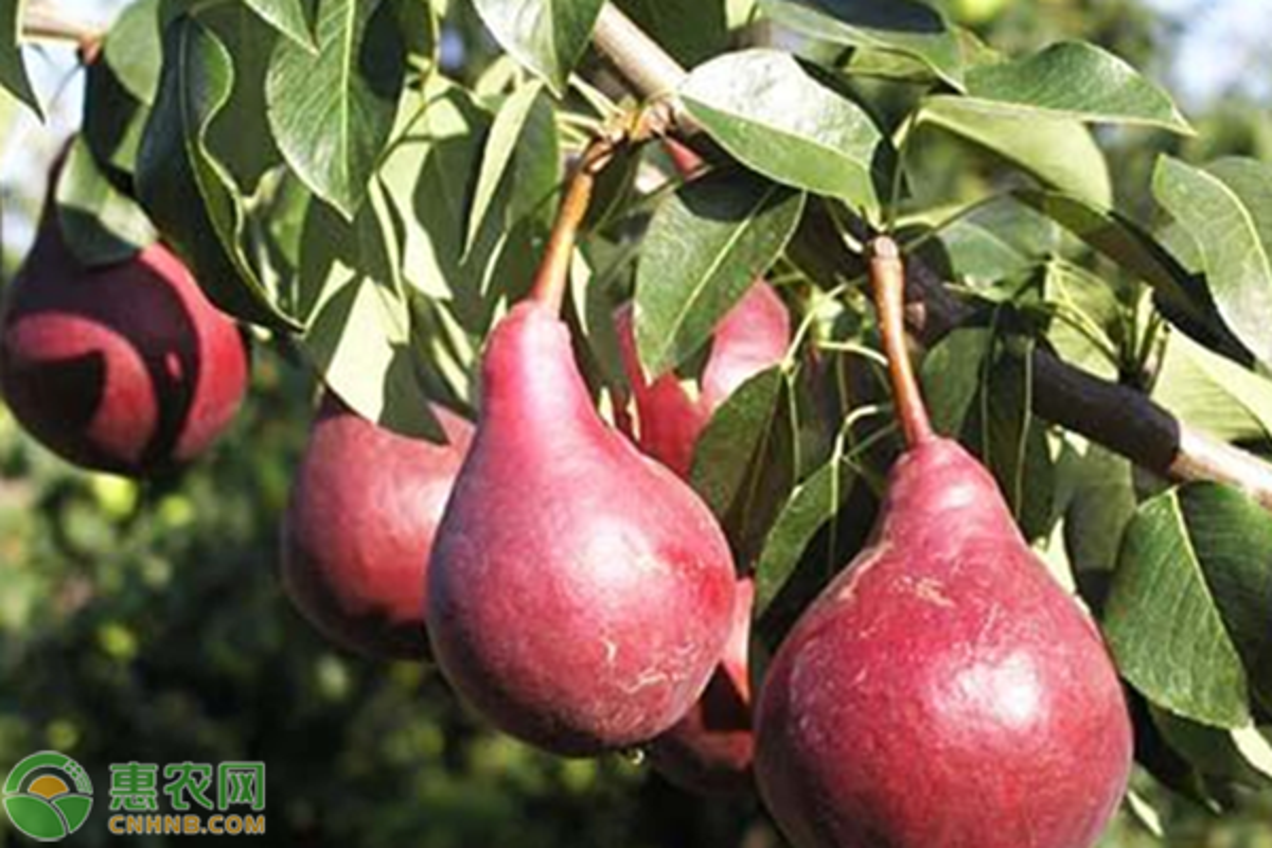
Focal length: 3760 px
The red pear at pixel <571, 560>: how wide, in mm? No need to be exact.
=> Looks like 59 mm.
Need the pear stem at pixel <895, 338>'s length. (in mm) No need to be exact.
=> 45 mm or so.
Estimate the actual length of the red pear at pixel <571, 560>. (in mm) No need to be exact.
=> 110 mm.
